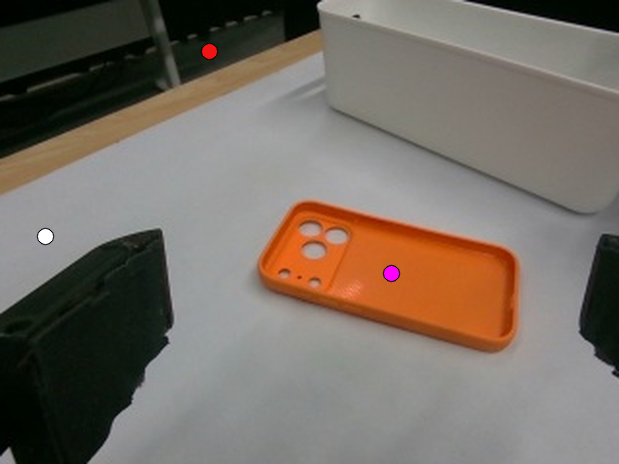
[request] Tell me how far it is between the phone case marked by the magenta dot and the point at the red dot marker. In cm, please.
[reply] 222.1 centimetres
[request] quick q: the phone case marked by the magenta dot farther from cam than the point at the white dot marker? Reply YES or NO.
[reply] NO
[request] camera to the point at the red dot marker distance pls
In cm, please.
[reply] 218.8 centimetres
